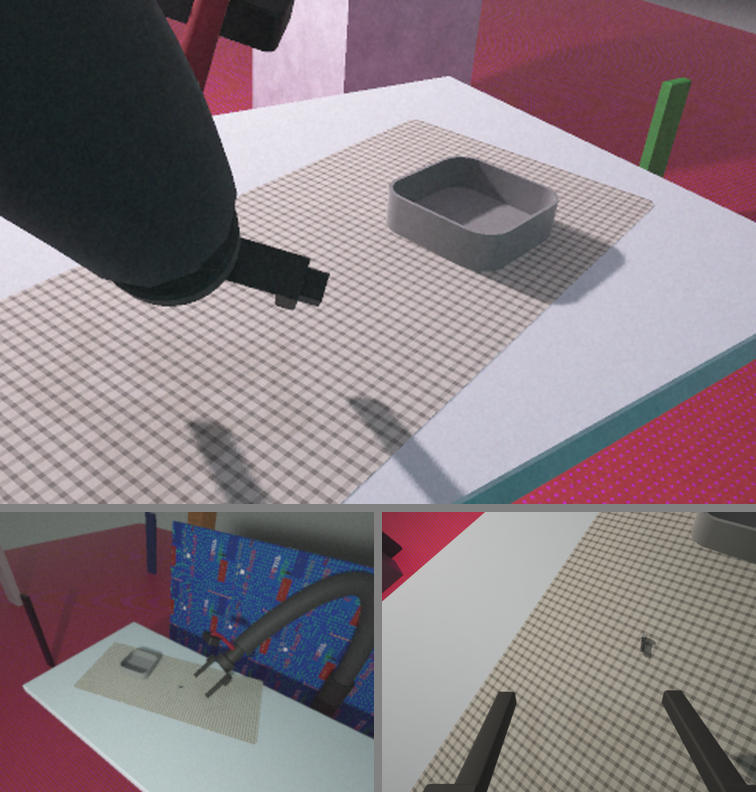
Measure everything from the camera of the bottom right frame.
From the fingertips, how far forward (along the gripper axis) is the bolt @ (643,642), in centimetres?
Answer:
About 6 centimetres.
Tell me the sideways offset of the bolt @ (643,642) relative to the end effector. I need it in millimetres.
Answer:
Roughly 56 millimetres to the right.
